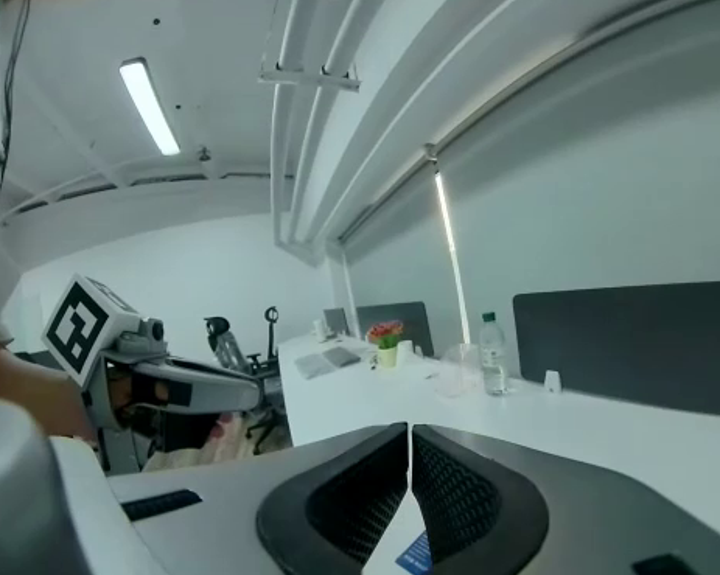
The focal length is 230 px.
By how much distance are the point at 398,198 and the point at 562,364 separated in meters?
1.400

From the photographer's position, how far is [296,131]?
2.703 meters

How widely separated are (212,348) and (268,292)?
1573mm

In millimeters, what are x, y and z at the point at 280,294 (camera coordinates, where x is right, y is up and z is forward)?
(-1099, -87, 3284)

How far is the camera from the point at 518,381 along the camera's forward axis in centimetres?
52.6

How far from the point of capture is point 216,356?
171.5 cm

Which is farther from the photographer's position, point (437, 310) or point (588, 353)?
point (437, 310)

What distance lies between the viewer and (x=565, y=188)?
1.826 ft

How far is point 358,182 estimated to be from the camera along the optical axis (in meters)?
1.654

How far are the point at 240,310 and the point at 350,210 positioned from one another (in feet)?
6.738

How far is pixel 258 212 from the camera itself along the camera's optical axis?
11.051 ft

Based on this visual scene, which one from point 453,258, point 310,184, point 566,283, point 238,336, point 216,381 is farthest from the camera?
point 238,336

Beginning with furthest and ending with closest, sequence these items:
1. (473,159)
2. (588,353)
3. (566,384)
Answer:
(473,159)
(566,384)
(588,353)

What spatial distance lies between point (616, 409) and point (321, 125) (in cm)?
165.6

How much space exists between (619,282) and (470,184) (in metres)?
0.728

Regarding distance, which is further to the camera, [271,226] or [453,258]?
[271,226]

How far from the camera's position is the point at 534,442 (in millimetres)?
295

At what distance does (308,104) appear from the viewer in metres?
2.238

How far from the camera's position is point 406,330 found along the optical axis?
3.402 ft

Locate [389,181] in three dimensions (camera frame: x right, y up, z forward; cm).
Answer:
(18.1, 72.8, 154.4)

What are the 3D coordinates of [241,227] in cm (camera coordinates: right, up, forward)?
(-167.2, 84.5, 325.4)

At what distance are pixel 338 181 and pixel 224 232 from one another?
2143 mm

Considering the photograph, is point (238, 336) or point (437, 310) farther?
point (238, 336)
